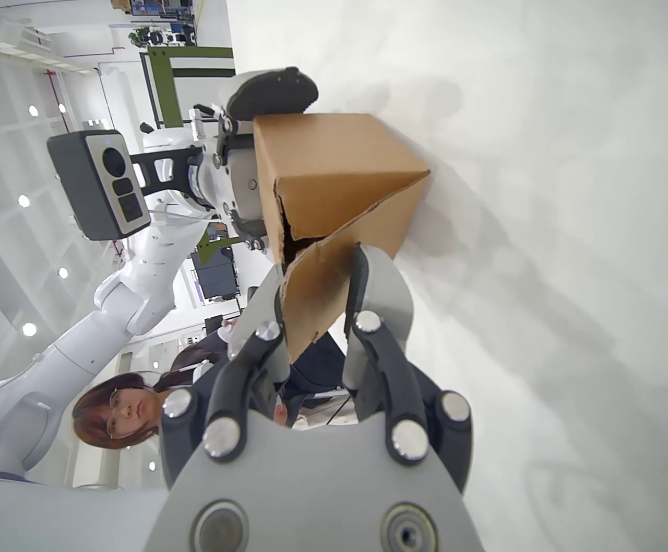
Question: Is distance camera to the carton located at x=334, y=172 smaller than 20 cm? Write 1 for yes and 0 for no.
Answer: 1

Question: Checking: how far is the surface at x=376, y=269 from my camera right now in cm? Leave out the unit.
Answer: 9.8

Question: Between the surface at x=130, y=20 and the surface at x=318, y=220, what's closest to the camera?
Answer: surface at x=318, y=220

Question: What's the camera's distance to the surface at x=483, y=502 in cm? Leave out the unit.
Answer: 16.9

Question: Verify: the surface at x=501, y=45 has smaller depth from the camera than the surface at x=447, y=290. Write 1 for yes and 0 for no.
Answer: 1

Question: Depth estimate for the surface at x=334, y=80, please. In cm, please. Leave out the unit.
Answer: 20.0

Question: Using depth, how far is the surface at x=501, y=45 from the carton located at x=334, y=172 in cm? Leave out the unit.
Answer: 8.6

